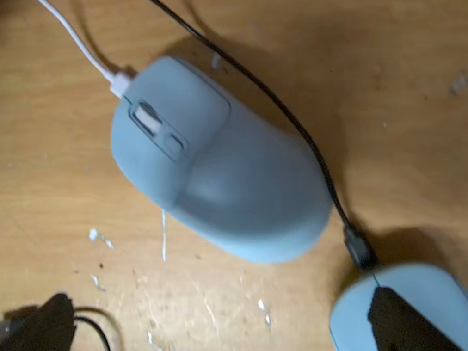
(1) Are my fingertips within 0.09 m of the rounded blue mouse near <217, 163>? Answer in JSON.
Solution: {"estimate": true}
